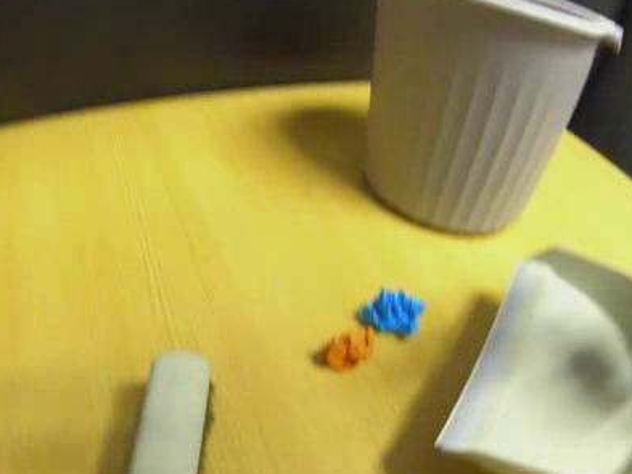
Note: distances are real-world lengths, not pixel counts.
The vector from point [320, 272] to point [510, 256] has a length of 220 millimetres.
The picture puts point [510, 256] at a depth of 538 millimetres.
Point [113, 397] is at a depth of 332 millimetres.
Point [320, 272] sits 478 millimetres from the camera.
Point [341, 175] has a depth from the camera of 620 millimetres.
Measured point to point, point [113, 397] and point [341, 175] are 400 millimetres apart.
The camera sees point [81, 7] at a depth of 543 millimetres.
